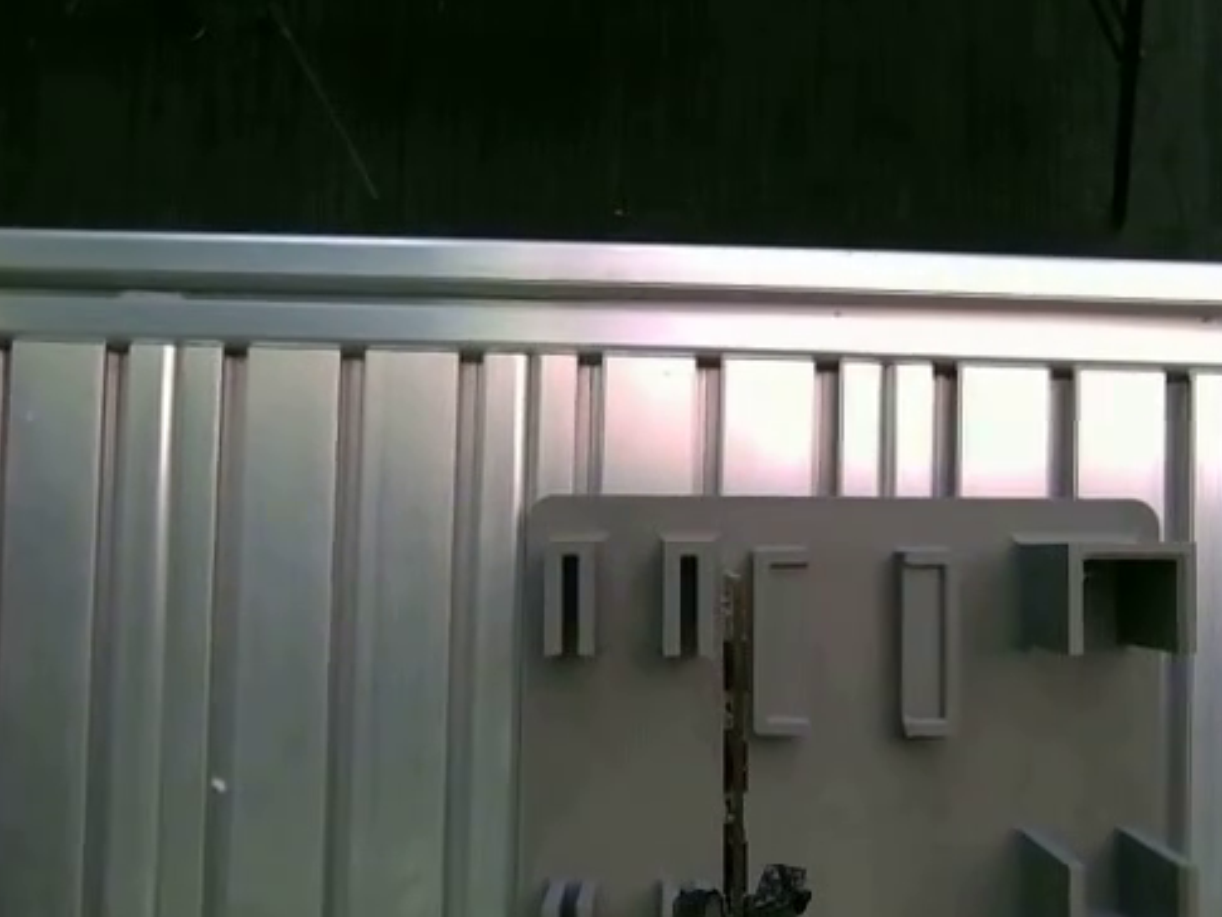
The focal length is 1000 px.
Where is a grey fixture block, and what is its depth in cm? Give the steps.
Pixel: (1069, 595)
Edges: (1019, 595), (1193, 595)
Apparent size = 1193 - 1019 = 174 px
Actual size ≈ 4.9 cm
Distance = focal length * actual size / apparent size = 1000 * 4.9 / 174 = 28.2 cm
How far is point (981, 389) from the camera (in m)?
0.333
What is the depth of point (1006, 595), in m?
0.325
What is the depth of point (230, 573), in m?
0.329
